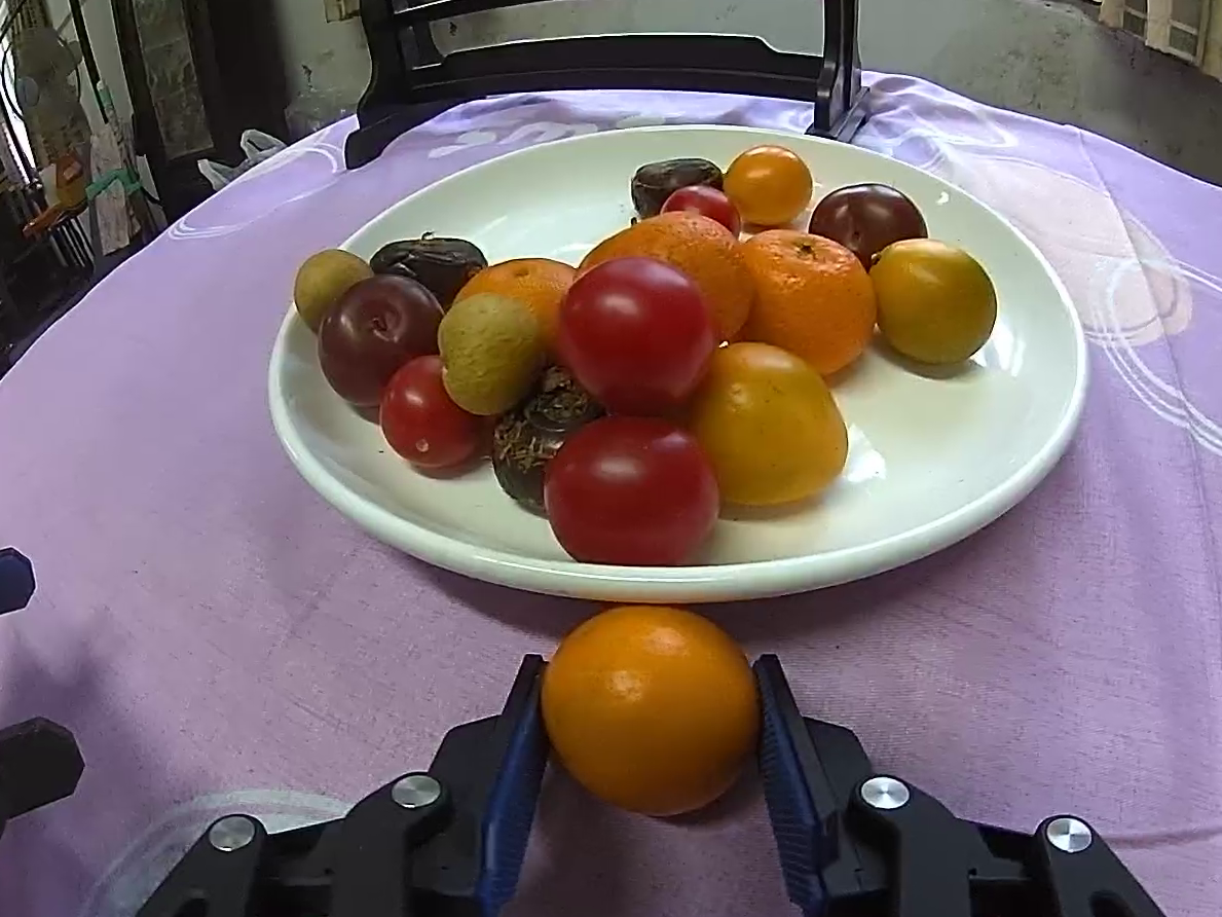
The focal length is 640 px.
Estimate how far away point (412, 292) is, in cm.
16.0
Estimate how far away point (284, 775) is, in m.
0.119
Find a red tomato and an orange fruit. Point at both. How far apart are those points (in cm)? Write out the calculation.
Red tomato: at (629, 483), depth ≈ 11.1 cm
Orange fruit: at (646, 692), depth ≈ 9.5 cm
Offset across the image ≈ 3.3 cm
Depth offset = 11.1 - 9.5 = 1.6 cm
Total distance = √(offset across the image² + depth offset²) = √(3.3² + 1.6²) = 3.7 cm
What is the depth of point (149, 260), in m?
0.318
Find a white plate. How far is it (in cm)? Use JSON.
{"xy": [943, 450], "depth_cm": 15.2}
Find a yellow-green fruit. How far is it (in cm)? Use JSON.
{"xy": [492, 349], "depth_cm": 13.0}
